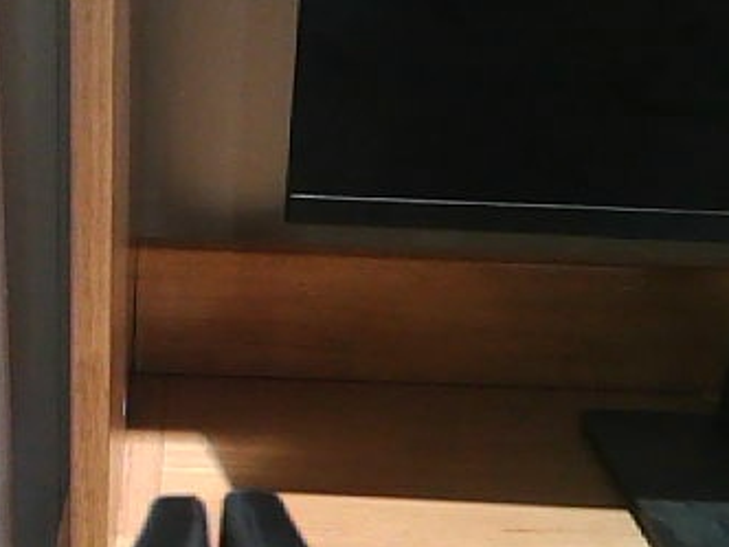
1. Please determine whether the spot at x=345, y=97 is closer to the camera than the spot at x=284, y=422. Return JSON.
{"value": true}
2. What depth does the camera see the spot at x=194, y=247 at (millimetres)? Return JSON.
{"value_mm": 622}
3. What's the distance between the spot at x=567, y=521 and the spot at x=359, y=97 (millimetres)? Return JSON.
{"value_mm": 239}
